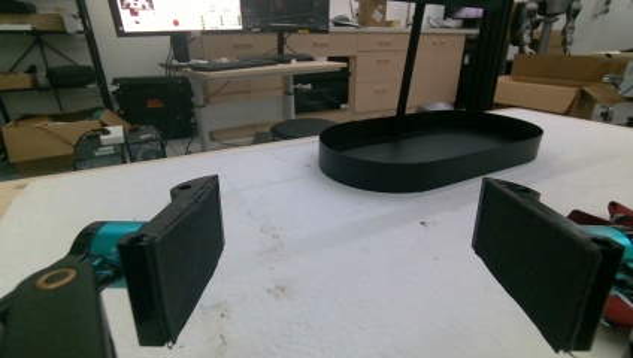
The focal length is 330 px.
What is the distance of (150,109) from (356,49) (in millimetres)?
1777

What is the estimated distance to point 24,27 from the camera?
214.0cm

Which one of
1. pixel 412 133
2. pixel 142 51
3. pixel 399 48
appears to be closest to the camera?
pixel 412 133

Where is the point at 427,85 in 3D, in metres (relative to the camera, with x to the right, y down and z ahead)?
(1.131, -0.952, 3.294)

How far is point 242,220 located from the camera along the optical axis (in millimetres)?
264

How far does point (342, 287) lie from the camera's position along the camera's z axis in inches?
7.59

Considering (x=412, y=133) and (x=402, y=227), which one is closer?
(x=402, y=227)

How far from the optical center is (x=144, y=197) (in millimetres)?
301

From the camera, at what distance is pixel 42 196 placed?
0.306 meters

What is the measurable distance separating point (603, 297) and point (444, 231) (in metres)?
0.192

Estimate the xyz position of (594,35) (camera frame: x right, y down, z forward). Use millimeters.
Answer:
(3257, -1689, 3770)

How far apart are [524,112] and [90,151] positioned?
151.7 centimetres

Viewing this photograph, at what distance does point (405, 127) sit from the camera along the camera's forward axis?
0.470 metres

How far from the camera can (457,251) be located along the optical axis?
0.224 metres

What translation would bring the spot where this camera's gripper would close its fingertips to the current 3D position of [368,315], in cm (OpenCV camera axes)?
(1.8, 6.6, 6.0)

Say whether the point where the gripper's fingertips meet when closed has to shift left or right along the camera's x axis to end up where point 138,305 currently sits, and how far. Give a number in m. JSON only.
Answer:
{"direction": "left", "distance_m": 0.045}

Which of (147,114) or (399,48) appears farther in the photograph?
(399,48)

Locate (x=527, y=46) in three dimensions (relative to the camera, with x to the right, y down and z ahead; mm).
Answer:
(1990, -1248, 3030)

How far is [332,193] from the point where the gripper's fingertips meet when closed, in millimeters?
195

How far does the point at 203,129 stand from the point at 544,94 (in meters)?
1.895

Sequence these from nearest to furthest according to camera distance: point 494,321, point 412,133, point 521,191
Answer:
1. point 521,191
2. point 494,321
3. point 412,133

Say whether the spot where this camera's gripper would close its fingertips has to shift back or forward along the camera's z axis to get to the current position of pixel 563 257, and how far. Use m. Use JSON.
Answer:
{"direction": "back", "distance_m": 0.048}

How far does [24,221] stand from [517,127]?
0.553 metres

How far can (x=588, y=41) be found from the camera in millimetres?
3827

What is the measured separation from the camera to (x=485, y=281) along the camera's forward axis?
0.644 feet

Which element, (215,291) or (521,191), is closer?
(521,191)

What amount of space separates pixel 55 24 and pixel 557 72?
3246 mm
